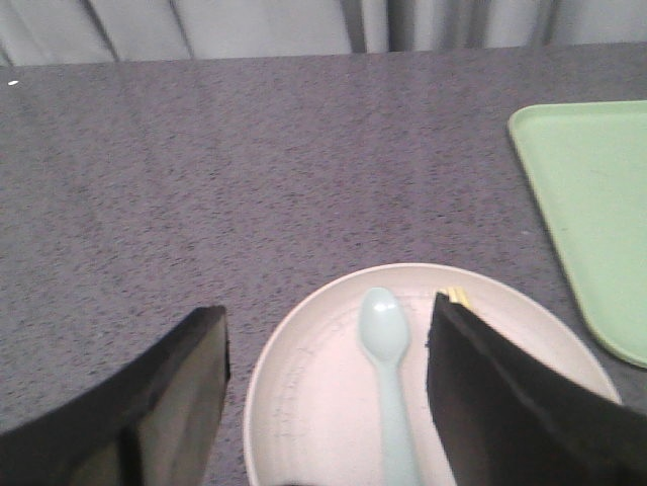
From the camera, how far is the spot at pixel (613, 303)?
Answer: about 0.329 m
Range to the spot at pixel (133, 101)?
Answer: about 0.549 m
What's the depth to the spot at pixel (511, 465)?
Answer: about 0.078 m
Give me the range from the camera to the spot at pixel (141, 345).
Answer: about 0.336 m
